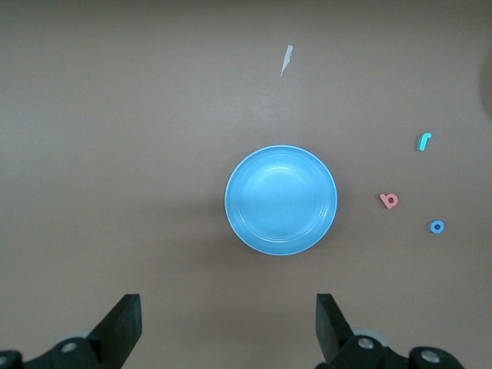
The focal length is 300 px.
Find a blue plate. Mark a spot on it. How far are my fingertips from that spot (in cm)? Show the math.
Where the fingertips would meet: at (229, 300), depth ≈ 16.4 cm
Blue plate: at (280, 191), depth ≈ 54.3 cm
Forward = object depth - fingertip depth = 54.3 - 16.4 = 37.9 cm
Right of the fingertips ≈ 7.0 cm
Down from the fingertips ≈ -5.5 cm
Distance = √(forward² + right² + down²) = √(37.9² + 7.0² + (-5.5)²) = 38.9 cm
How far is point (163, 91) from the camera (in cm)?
52.7
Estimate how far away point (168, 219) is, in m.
0.557
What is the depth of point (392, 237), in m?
0.559
